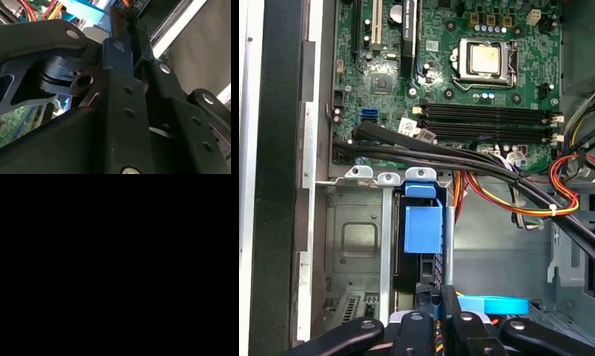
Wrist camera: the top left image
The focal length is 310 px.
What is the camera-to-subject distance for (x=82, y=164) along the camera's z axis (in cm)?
7.4

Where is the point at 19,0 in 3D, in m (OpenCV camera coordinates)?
(-0.074, -0.067, 0.230)

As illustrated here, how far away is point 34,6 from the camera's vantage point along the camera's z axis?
31.3cm

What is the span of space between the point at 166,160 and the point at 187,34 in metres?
0.23

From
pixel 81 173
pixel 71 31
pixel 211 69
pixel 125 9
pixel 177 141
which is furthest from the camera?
pixel 211 69

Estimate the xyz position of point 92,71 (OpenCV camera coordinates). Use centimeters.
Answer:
(-0.8, -0.6, 11.3)

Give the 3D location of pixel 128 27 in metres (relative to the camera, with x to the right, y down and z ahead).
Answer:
(0.006, -0.028, 0.147)

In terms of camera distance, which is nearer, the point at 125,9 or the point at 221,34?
the point at 125,9

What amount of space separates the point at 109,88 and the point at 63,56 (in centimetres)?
2.5

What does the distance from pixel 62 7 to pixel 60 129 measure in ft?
0.65

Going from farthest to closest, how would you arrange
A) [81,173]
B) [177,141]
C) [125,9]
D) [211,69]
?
[211,69]
[125,9]
[177,141]
[81,173]

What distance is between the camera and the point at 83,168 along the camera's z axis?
73 millimetres

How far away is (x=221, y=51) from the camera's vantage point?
0.23 m

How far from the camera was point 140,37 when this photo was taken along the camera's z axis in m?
0.14

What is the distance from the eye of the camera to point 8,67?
0.293ft

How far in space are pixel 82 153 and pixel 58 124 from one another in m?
0.01

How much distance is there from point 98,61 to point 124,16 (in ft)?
0.14

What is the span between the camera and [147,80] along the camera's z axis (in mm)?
123

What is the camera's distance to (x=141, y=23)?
0.15 m

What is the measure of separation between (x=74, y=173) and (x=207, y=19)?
0.24 m

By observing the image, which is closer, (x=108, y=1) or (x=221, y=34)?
(x=108, y=1)

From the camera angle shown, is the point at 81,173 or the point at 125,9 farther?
the point at 125,9

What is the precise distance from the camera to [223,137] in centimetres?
11.3
